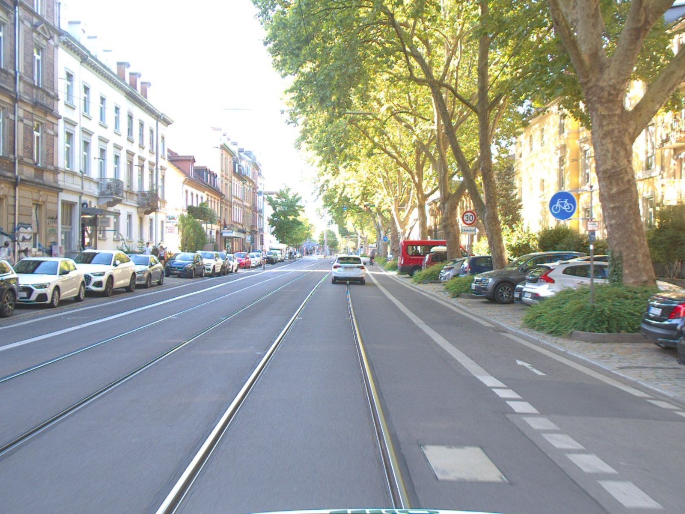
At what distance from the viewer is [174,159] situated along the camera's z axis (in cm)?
7163

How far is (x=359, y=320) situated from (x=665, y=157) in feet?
88.3

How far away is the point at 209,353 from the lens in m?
10.7

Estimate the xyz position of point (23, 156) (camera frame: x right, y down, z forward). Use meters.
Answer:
(-14.91, -4.48, 32.40)

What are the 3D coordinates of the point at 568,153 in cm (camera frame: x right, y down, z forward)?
(1613, -704, 4911)

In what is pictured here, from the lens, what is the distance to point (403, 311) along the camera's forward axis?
765 inches

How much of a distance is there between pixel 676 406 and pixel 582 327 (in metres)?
6.32

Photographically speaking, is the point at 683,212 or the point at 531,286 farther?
the point at 683,212

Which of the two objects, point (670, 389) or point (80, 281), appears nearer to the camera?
point (670, 389)

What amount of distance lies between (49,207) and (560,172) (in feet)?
116

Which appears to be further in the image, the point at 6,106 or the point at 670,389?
the point at 6,106

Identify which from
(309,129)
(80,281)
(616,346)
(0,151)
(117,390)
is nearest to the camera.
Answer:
(117,390)

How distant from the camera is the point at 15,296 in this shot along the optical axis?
60.0 ft

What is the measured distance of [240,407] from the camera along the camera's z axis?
7.05 meters

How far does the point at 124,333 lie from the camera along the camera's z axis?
13.6 meters

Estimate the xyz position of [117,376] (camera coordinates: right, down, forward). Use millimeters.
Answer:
(-2835, 1434, 8725)

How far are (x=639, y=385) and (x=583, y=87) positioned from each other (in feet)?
26.6

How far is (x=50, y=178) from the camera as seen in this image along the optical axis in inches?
1398

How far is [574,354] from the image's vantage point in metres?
12.3

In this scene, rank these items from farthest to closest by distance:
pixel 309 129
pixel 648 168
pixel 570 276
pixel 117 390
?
pixel 309 129, pixel 648 168, pixel 570 276, pixel 117 390

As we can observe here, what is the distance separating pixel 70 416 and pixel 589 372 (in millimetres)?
7156

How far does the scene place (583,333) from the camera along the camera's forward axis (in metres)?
13.8

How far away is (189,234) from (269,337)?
180ft
